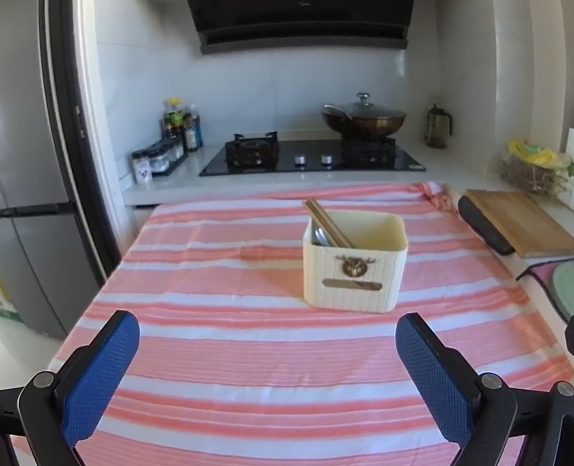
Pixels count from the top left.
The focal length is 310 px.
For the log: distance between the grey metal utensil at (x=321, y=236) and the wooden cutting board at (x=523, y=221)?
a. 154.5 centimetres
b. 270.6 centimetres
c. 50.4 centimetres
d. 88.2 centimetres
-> c
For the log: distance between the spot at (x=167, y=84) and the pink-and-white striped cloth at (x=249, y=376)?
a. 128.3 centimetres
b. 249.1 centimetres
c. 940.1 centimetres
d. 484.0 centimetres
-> a
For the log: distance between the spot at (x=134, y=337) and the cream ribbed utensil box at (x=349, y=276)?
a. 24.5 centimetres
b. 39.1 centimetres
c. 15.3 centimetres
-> b
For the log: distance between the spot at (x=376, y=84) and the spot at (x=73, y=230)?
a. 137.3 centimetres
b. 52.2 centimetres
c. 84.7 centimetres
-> a
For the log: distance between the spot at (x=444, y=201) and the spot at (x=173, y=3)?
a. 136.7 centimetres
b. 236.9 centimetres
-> a
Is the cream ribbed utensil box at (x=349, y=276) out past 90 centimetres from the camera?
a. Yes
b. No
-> b
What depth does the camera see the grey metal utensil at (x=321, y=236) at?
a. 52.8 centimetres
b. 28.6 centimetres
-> a
